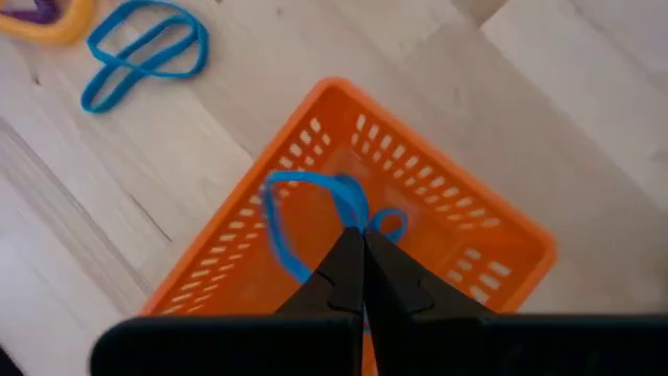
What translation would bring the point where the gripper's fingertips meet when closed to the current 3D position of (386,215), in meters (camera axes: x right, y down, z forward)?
(0.020, -0.002, 0.078)

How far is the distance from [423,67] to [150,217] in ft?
0.587

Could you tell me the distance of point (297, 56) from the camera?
7.62 inches

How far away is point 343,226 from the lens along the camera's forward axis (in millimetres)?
189

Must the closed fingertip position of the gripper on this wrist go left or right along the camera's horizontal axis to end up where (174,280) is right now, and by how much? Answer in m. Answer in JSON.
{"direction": "left", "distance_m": 0.076}

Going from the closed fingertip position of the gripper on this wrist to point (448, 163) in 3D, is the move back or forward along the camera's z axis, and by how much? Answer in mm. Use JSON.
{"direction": "forward", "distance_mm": 23}

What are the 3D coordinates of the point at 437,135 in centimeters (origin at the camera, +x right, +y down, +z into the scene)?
(5.9, -2.8, 18.9)

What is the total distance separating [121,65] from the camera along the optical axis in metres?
0.196

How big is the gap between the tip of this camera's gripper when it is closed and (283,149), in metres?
0.058

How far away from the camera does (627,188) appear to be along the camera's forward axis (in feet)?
0.610

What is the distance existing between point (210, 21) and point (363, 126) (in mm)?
117

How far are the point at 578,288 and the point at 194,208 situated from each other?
0.220 metres

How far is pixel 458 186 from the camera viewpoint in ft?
0.457

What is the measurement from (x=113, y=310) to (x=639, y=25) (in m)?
0.339

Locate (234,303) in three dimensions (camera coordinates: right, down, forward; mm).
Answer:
(-55, 67, 191)

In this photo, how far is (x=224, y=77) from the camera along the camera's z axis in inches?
7.71

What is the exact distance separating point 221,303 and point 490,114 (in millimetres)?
185

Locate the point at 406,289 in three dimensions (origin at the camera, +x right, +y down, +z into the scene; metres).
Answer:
(0.015, 0.020, 0.067)

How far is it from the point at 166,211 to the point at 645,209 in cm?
27.0

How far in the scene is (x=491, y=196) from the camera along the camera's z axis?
133mm

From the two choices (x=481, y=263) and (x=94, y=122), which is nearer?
(x=481, y=263)

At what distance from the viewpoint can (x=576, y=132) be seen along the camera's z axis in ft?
0.613

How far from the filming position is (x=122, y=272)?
7.78 inches
